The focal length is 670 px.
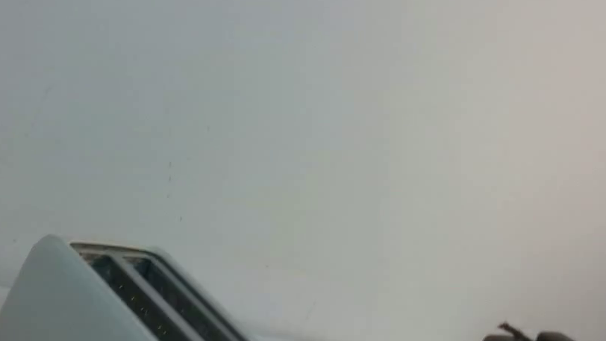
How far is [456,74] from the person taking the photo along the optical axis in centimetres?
94.5

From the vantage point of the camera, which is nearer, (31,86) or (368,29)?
(31,86)

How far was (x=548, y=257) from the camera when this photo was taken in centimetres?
116.9

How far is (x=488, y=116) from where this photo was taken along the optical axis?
3.270ft

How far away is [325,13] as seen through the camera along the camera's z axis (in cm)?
82.7

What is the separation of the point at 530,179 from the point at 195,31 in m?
0.594

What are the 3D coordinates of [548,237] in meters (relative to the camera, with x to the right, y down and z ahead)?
(0.407, 0.113, 1.149)

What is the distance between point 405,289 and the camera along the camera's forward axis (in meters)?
1.053

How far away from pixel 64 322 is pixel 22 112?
1.018ft

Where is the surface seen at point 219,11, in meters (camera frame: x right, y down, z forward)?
(-0.095, -0.179, 0.769)

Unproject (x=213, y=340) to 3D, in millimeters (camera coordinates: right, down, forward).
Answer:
(-70, 132, 513)

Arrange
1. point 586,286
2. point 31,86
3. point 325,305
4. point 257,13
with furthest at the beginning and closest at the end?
point 586,286
point 325,305
point 257,13
point 31,86

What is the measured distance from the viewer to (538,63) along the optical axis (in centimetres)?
99.9

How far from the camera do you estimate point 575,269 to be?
1213 millimetres

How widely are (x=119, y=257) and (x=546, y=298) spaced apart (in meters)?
0.888

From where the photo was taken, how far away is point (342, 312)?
101.5cm

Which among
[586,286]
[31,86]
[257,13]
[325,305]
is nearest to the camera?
[31,86]

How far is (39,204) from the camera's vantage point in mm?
755

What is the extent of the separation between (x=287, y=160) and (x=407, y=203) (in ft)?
0.703

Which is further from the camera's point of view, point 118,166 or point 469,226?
point 469,226

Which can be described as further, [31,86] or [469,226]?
[469,226]

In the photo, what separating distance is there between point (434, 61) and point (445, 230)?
10.64 inches

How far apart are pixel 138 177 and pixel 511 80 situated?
0.546 m
